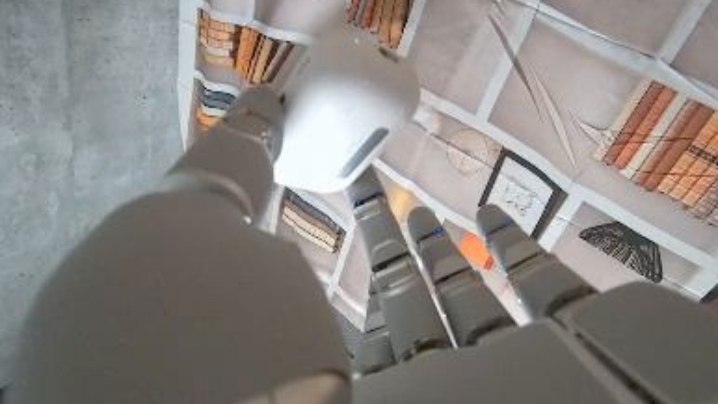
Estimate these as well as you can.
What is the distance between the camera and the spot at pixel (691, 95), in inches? 19.3 in
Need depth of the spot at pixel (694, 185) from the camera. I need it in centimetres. 50.8 cm
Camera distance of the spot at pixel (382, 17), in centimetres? 66.5 cm
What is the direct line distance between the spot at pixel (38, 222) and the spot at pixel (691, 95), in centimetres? 129.3 cm
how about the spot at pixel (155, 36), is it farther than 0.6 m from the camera yep
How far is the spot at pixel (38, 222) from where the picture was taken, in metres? 1.018 m
